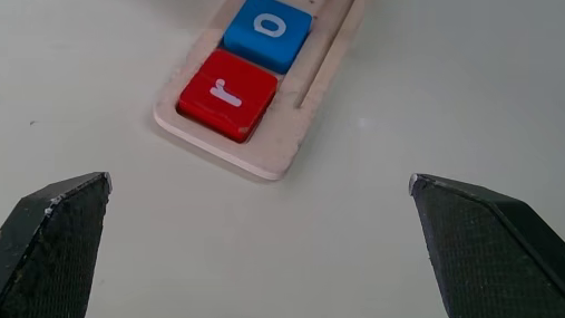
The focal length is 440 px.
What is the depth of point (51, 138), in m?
0.171
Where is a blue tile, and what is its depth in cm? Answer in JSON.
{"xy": [268, 31], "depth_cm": 19.0}
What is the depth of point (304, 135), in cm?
17.9
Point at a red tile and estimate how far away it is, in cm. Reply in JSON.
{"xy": [230, 92], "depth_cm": 17.5}
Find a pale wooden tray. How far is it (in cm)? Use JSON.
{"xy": [337, 6], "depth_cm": 20.9}
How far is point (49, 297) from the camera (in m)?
0.069
